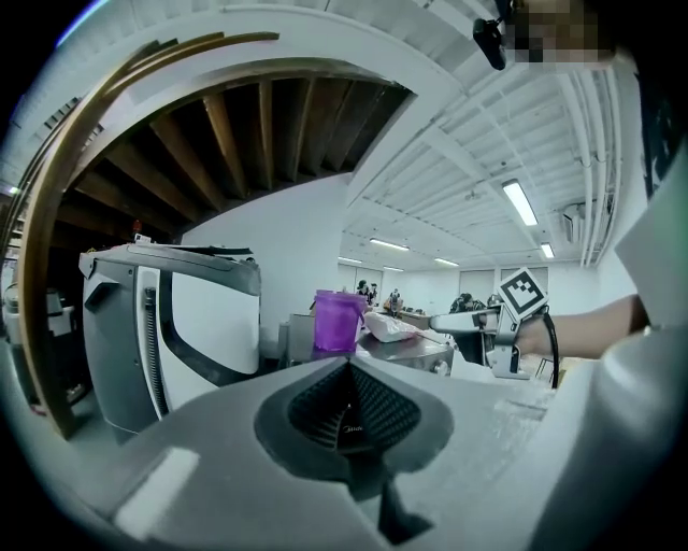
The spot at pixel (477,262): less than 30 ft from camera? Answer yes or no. yes
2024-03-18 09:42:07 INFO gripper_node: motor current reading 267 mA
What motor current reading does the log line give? 267 mA
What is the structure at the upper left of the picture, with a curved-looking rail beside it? It is a wooden staircase seen from below.
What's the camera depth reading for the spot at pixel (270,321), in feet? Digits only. 5.2
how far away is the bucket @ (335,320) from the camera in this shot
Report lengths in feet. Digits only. 1.4
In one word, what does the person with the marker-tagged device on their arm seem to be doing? Gripping
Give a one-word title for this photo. Workshop
